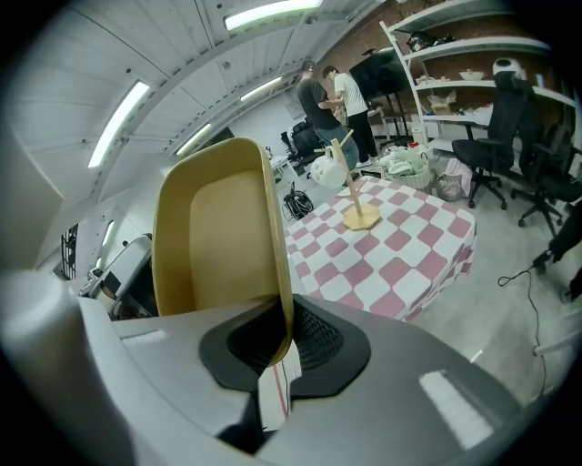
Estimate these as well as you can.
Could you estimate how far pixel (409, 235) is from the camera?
Approximately 38.0 cm.

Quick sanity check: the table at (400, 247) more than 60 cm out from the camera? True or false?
False.

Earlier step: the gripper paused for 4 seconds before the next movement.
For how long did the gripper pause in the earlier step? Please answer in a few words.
4 seconds

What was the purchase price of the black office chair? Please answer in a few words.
The photo cannot show that.

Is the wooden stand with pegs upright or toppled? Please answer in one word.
Upright

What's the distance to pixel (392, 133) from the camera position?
Approximately 221.2 cm.

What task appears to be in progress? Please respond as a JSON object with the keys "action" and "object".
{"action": "holding or moving", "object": "tan rectangular tray"}

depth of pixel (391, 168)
Approximately 91.7 cm.

